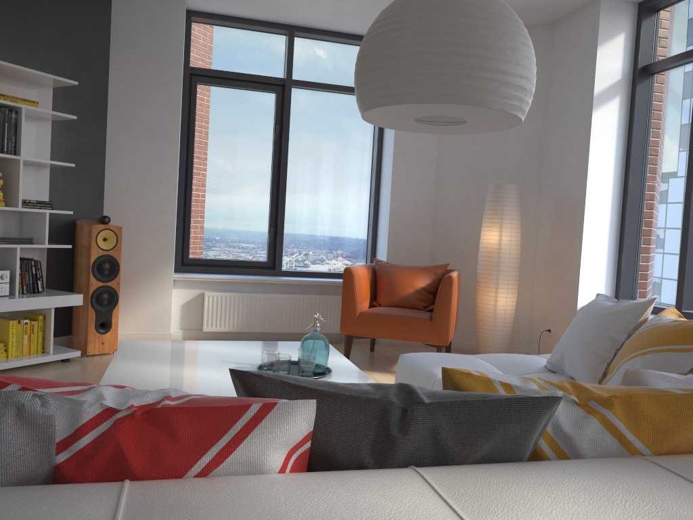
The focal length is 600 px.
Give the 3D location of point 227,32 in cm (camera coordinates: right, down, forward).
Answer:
(-113, -215, 568)

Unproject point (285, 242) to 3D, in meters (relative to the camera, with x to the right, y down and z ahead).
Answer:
(-0.61, -0.18, 5.94)

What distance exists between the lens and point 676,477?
93 cm

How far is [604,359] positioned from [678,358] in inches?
16.8

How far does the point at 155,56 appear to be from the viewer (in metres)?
5.09

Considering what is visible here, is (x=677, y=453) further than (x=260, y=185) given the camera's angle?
No

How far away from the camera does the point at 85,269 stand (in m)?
4.53

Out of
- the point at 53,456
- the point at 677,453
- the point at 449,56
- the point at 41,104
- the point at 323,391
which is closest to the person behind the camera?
the point at 53,456

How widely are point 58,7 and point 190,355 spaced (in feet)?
10.8

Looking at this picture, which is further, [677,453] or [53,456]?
[677,453]

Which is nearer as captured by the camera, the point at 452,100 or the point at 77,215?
the point at 452,100

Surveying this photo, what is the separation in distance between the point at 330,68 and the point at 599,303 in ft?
12.9

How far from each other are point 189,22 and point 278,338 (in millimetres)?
3019

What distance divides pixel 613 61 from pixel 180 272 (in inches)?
161

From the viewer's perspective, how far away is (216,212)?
576 cm

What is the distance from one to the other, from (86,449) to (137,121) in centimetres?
467

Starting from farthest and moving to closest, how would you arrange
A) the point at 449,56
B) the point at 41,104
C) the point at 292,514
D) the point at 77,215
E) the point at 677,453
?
the point at 77,215, the point at 41,104, the point at 449,56, the point at 677,453, the point at 292,514

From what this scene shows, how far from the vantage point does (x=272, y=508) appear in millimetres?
729

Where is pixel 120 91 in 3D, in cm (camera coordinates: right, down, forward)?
(-189, -142, 504)

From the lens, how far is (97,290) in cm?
456

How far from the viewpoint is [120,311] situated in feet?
16.9

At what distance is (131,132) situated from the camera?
5.08 meters

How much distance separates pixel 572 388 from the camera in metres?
1.13
